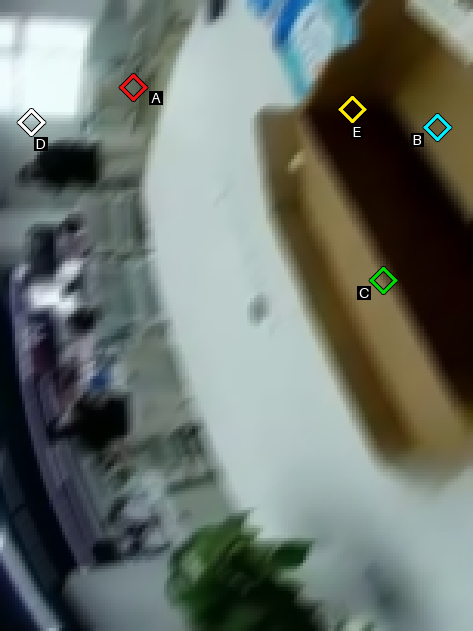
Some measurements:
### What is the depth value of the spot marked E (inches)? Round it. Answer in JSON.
{"value_in": 11}

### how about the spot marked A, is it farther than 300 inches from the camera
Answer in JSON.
{"value": false}

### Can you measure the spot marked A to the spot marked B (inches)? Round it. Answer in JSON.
{"value_in": 180}

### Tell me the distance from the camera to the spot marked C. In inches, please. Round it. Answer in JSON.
{"value_in": 9}

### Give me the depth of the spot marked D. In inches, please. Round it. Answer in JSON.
{"value_in": 171}

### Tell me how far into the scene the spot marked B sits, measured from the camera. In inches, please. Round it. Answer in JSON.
{"value_in": 10}

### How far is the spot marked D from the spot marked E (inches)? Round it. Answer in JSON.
{"value_in": 219}

